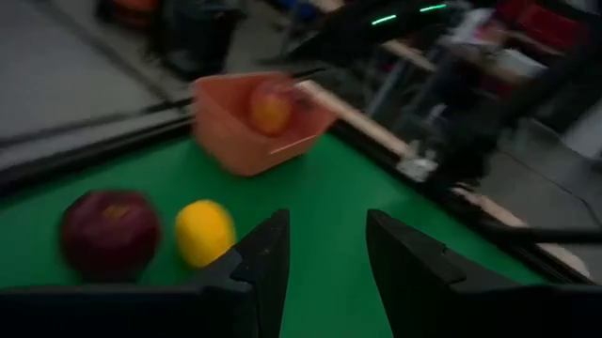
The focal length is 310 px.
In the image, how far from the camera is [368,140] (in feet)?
2.118

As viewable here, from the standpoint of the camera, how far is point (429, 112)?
2.491 m

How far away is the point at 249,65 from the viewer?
2841 mm

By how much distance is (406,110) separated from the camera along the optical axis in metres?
2.440

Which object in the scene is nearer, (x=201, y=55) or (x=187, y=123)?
(x=187, y=123)

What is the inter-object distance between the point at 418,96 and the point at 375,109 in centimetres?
63.0

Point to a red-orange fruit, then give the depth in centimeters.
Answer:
[271, 105], 49.0 centimeters

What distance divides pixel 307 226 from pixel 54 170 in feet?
0.942

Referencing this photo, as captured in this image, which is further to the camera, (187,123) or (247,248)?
(187,123)

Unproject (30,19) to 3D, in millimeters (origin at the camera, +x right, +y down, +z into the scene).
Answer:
(-1839, -1033, 2042)

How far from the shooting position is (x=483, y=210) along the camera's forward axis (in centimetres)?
59.6

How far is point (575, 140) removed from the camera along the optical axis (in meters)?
4.426

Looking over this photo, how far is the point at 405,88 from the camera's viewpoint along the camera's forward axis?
3.045 metres

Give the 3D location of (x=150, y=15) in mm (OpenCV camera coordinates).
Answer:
(-1180, -1209, 2327)

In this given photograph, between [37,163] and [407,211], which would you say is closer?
[37,163]

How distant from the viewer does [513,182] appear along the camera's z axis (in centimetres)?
324.8

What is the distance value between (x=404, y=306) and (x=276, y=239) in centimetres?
3.7

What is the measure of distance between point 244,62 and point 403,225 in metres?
2.995
